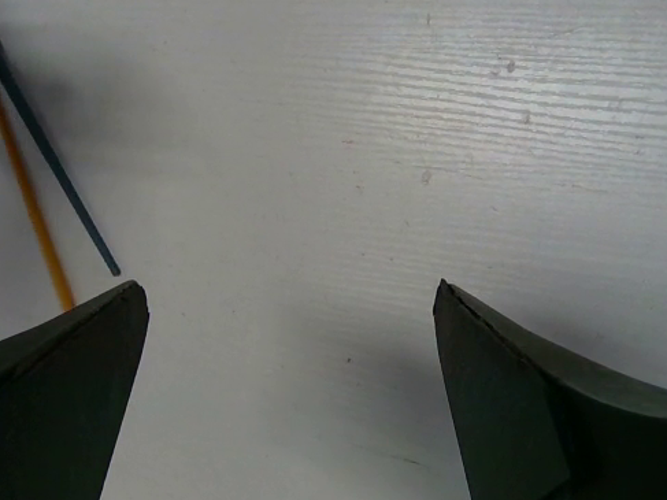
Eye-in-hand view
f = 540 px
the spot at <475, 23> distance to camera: 22.3 cm
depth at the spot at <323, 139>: 25.3 cm
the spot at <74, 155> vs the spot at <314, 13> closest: the spot at <314, 13>
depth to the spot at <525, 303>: 22.4 cm
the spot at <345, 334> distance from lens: 25.7 cm
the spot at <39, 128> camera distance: 32.6 cm
